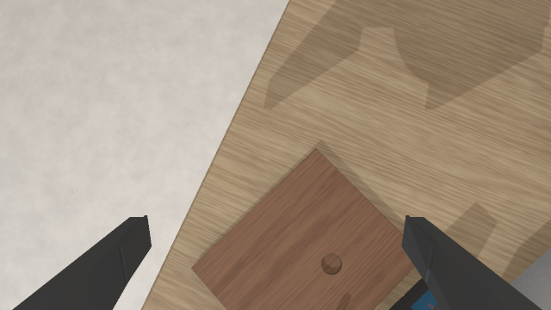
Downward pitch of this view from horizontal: 80°
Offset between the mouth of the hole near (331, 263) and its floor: 0.4 cm
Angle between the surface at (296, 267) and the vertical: 90°
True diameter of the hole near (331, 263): 1.4 cm
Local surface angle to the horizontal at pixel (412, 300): 90°
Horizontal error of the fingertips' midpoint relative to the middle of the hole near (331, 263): 4.6 cm
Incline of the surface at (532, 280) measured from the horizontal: 90°
